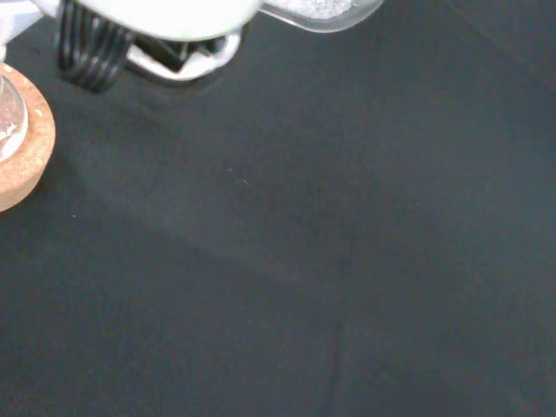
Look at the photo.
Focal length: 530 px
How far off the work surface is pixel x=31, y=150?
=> Its height is 2.9 cm.
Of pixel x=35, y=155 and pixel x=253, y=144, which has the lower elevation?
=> Pixel x=253, y=144 is lower.
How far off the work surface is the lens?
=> The camera is at 29.3 cm.
